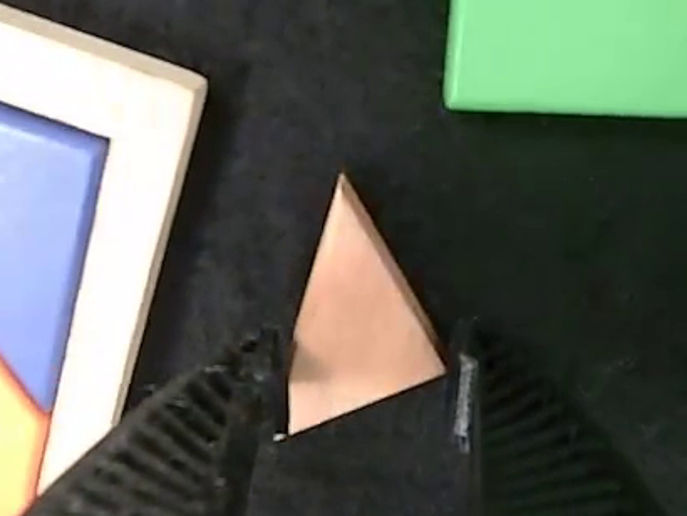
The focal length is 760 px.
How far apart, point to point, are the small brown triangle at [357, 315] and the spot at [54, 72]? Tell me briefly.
Close to 5.7 centimetres.
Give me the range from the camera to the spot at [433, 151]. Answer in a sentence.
It's 11.5 centimetres away.
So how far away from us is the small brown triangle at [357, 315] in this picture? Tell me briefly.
12.1 centimetres or so.
